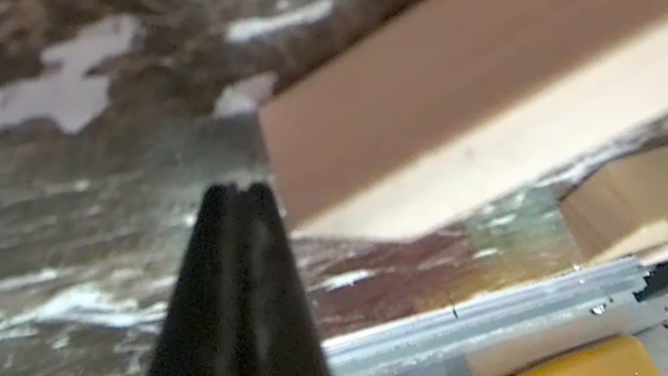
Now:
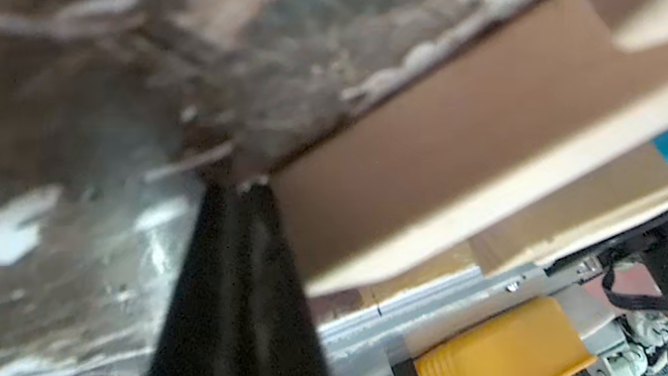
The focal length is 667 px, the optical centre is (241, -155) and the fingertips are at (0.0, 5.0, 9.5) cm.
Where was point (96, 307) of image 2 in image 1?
[162, 228]
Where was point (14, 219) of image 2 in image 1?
[83, 61]
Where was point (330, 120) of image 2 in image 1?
out of view
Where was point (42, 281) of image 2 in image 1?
[108, 170]
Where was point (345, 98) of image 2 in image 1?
out of view
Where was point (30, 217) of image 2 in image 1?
[100, 63]
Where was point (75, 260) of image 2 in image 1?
[145, 146]
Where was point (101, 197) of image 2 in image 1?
[179, 52]
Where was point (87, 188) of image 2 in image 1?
[165, 33]
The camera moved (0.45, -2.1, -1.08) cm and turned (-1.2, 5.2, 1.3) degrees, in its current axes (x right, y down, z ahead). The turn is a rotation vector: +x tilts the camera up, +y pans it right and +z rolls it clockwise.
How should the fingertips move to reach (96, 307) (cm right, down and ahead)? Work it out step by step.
Match in image 1: (162, 228)
Lens distortion: small
Without the rotation = (162, 228) rotated by (1.2, -5.2, -1.3) degrees = (110, 217)
Shift in y = 217 - 307 = -90 px
Pixels from centre = 217 - (-155) = 372 px
Depth = (focal length · move down - pixels from centre · move ahead) / shift = (667 · (-2.1) - 372 · (-1.08)) / (-90) = (-1400.7 - (-401.76)) / (-90) = -998.94 / (-90) = 11.1 cm
Right of the camera ≈ -2.4 cm
Down from the camera ≈ 7.2 cm
Offset = (right, down, depth) - fingertips = (-2.4, 7.2, 11.1) - (0.0, 5.0, 9.5) = (-2.4, 2.2, 1.6) cm
Between the fingers? no
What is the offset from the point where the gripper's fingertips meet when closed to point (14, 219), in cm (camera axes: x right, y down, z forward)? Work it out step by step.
Match in image 1: (83, 61)
Lens distortion: small
Without the rotation = (83, 61) rotated by (1.2, -5.2, -1.3) degrees = (24, 55)
Shift in y = 55 - 219 = -164 px
Pixels from centre = 55 - (-155) = 210 px
Depth = (focal length · move down - pixels from centre · move ahead) / shift = (667 · (-2.1) - 210 · (-1.08)) / (-164) = (-1400.7 - (-226.8)) / (-164) = -1173.9 / (-164) = 7.2 cm
Right of the camera ≈ -2.4 cm
Down from the camera ≈ 3.7 cm
Offset = (right, down, depth) - fingertips = (-2.4, 3.7, 7.2) - (0.0, 5.0, 9.5) = (-2.4, -1.3, -2.3) cm
Between the fingers? no
